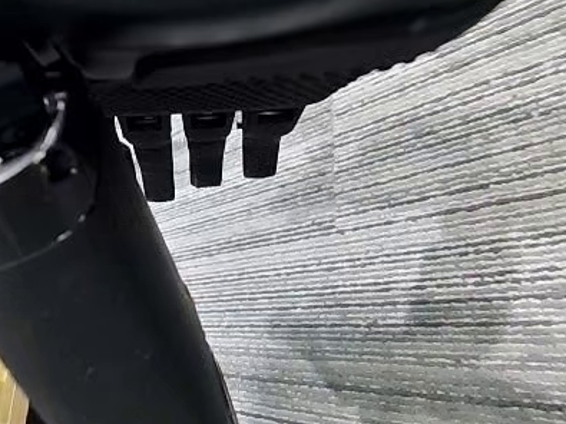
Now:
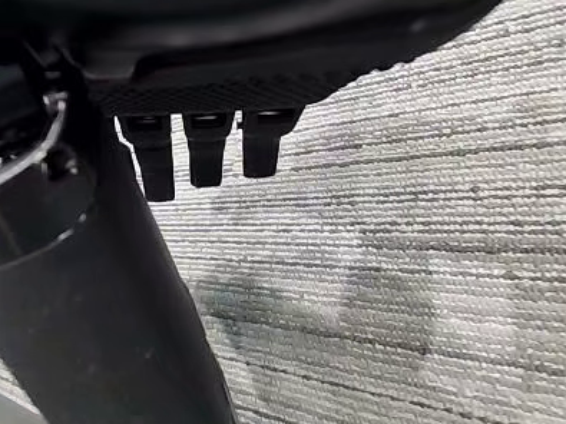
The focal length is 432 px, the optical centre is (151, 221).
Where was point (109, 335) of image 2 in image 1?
on the gripper
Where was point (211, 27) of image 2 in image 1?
on the gripper
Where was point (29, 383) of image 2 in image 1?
on the gripper
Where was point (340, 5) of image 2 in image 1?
on the gripper
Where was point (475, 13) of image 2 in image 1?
on the gripper
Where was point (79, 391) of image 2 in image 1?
on the gripper
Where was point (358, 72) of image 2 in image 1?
on the gripper
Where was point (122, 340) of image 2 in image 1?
on the gripper
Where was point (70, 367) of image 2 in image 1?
on the gripper
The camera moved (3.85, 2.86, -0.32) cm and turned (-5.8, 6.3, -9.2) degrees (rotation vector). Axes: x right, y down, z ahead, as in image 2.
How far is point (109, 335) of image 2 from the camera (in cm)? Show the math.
In image 1: it moves with the camera, so can't triangulate
Depth ≈ 7.8 cm
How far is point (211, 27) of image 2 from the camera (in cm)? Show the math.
In image 1: it moves with the camera, so can't triangulate
Depth ≈ 5.0 cm
